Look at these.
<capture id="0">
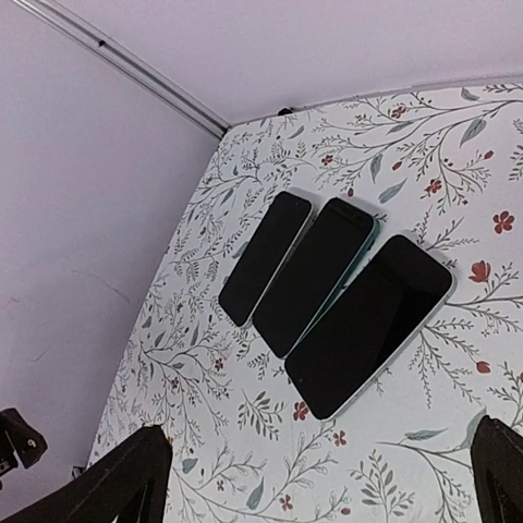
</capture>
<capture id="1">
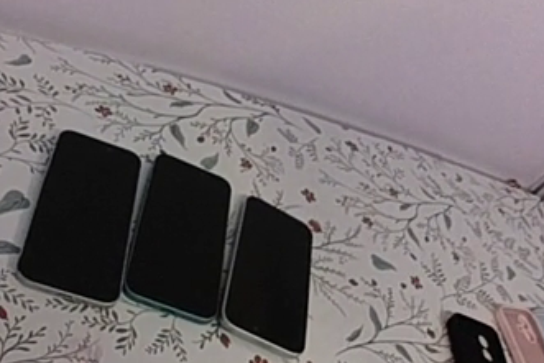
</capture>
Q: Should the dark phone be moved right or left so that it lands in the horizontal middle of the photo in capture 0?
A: Left
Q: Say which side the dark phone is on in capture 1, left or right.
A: Left
